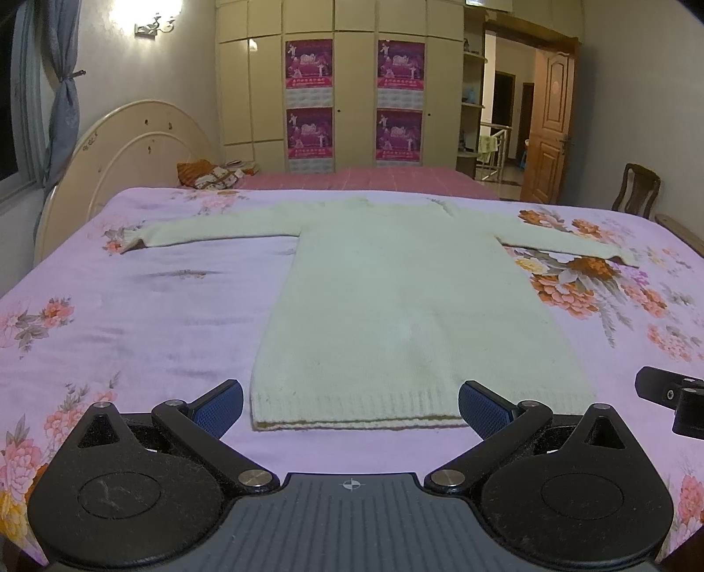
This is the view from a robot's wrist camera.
Point to a flowered bedspread.
Answer:
(x=110, y=317)
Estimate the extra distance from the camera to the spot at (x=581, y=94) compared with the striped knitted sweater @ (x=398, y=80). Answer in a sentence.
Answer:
I can't spot any striped knitted sweater.
In this picture, how far from the camera is the spot at (x=560, y=87)? Answer in a sentence.
Answer:
The depth at the spot at (x=560, y=87) is 212cm.
Is the pale sweater @ (x=395, y=298) more than 80cm from where the picture was taken? True or false?
Answer:
False.
Please estimate how far the spot at (x=574, y=271) lies from the spot at (x=236, y=109). Answer in a sentence.
Answer:
The spot at (x=574, y=271) and the spot at (x=236, y=109) are 276cm apart.
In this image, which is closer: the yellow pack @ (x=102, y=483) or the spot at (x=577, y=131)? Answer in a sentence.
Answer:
I don't see a yellow pack.
